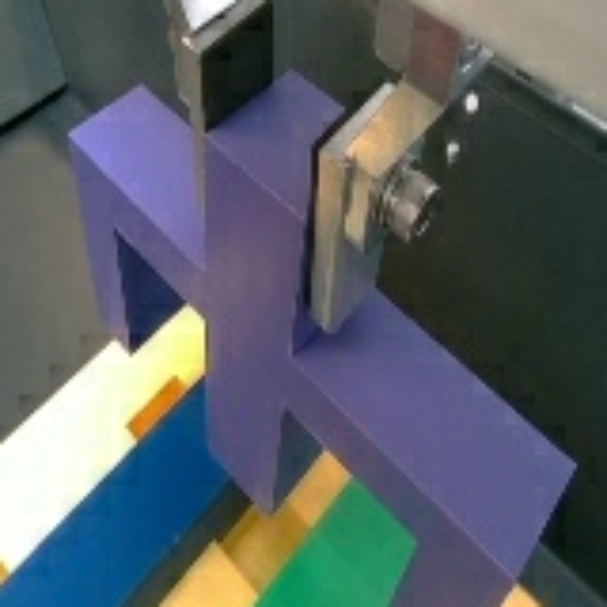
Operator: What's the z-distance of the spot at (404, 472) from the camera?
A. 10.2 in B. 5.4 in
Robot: B
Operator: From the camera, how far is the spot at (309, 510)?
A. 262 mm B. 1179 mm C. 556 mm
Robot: A
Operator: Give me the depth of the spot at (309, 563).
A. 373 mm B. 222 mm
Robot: B
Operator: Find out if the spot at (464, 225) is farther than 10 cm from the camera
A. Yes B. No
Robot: A
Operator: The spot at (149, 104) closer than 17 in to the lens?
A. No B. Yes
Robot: B
